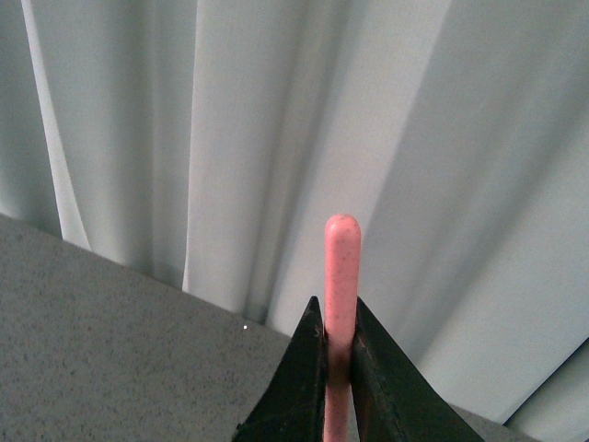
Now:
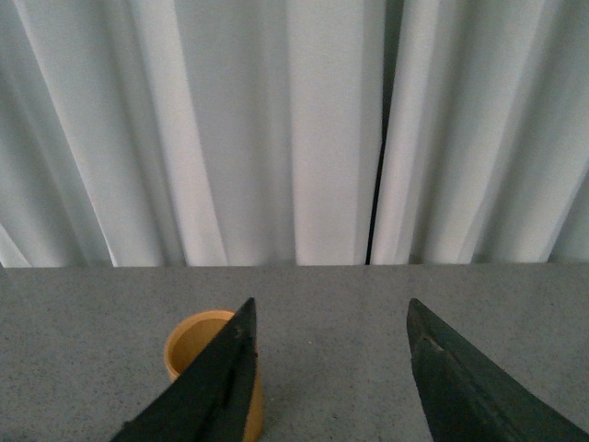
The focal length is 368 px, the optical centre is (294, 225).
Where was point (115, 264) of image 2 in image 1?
[185, 289]
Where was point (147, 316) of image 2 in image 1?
[204, 399]
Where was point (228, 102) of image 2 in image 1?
[447, 160]
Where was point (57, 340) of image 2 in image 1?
[82, 391]
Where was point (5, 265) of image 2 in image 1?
[64, 238]
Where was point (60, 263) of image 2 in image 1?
[123, 259]
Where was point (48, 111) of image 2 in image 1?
[176, 79]
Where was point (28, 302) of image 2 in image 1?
[70, 307]
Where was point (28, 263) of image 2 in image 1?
[89, 247]
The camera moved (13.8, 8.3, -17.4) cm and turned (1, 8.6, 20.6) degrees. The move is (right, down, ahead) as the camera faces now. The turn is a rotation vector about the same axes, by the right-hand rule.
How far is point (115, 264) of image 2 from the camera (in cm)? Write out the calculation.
In image 1: (185, 289)
Lens distortion: small
Corrected for the turn = (185, 289) rotated by (-1, -8.6, -20.6) degrees = (156, 346)
Parallax in y = 346 - 264 = 82 px
Pixels from centre = 346 - 225 = 121 px
Depth = (focal length * move down - pixels from centre * move ahead) / parallax = (368 * 8.3 - 121 * (-17.4)) / 82 = (3054.4 - (-2105.4)) / 82 = 5159.8 / 82 = 62.9 cm
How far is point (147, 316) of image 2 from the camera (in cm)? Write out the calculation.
In image 1: (204, 399)
Lens distortion: small
Corrected for the turn = (204, 399) rotated by (-1, -8.6, -20.6) degrees = (216, 445)
Parallax in y = 445 - 316 = 129 px
Pixels from centre = 445 - 225 = 220 px
Depth = (focal length * move down - pixels from centre * move ahead) / parallax = (368 * 8.3 - 220 * (-17.4)) / 129 = (3054.4 - (-3828)) / 129 = 6882.4 / 129 = 53.4 cm
